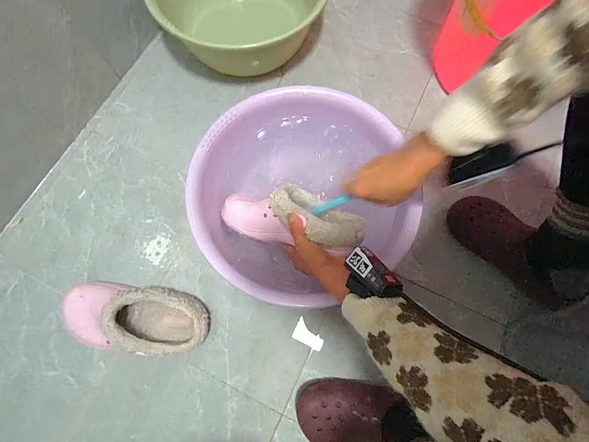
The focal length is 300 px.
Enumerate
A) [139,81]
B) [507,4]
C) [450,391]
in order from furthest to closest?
[139,81] → [507,4] → [450,391]

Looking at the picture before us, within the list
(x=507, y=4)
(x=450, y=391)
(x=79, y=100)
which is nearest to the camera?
(x=450, y=391)

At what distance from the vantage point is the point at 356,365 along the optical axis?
1.700 feet

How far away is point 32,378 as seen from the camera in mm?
508

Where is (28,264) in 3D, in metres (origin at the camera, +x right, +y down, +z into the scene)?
(-0.492, 0.081, 0.560)

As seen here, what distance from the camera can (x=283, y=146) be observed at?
561mm

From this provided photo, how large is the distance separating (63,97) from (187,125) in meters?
0.223

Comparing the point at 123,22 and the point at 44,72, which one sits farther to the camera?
the point at 123,22

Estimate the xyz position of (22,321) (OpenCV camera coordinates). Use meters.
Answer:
(-0.479, 0.176, 0.532)

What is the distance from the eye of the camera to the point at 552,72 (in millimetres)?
243

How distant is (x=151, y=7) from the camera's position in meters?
0.538

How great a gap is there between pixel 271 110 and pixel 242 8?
38.2cm

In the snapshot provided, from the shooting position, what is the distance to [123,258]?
0.564 metres

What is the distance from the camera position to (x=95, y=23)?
549 millimetres

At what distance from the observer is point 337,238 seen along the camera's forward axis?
17.50 inches

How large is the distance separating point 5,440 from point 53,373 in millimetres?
111

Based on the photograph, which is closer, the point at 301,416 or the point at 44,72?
the point at 301,416

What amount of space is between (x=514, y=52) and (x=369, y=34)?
1.757 feet

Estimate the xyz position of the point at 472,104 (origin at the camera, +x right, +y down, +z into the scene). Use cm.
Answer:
(17.1, -11.1, 29.0)

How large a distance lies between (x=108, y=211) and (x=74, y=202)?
0.072 metres

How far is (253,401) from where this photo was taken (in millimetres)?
504

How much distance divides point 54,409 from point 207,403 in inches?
9.93

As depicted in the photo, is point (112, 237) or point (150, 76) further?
point (150, 76)
